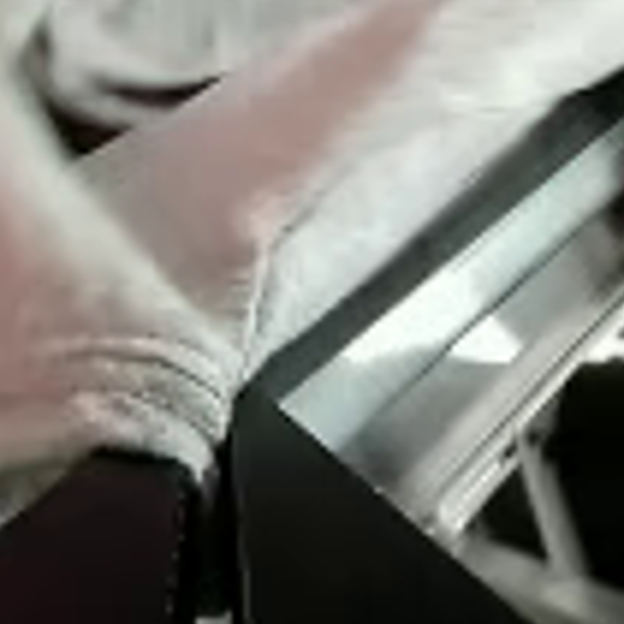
1. Give the depth of the surface at (282, 365) relative to the camera. (Unit: centimetres)
About 68.5 centimeters.
2. How far is the surface at (591, 401) from me, looking through this camera (centimetres)?
Close to 82.0 centimeters.
3. Depth reading at the surface at (508, 460) (centimetres)?
The depth is 79.2 centimeters.
4. Tell me which of the surface at (377, 383) and the surface at (555, 157) sits nearer to the lens.
The surface at (377, 383) is the nearer one.
